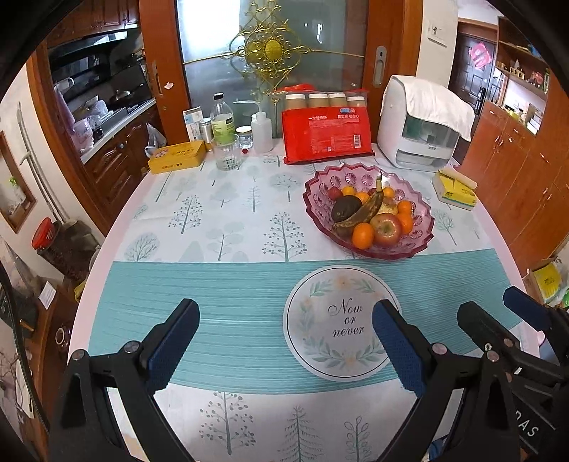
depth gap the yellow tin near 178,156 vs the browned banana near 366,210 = 20 cm.
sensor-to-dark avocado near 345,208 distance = 41 cm.
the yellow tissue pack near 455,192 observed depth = 47 cm.
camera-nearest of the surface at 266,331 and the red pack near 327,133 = The surface at 266,331.
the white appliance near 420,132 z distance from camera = 50 cm.
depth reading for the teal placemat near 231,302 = 35 cm.
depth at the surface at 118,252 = 42 cm.
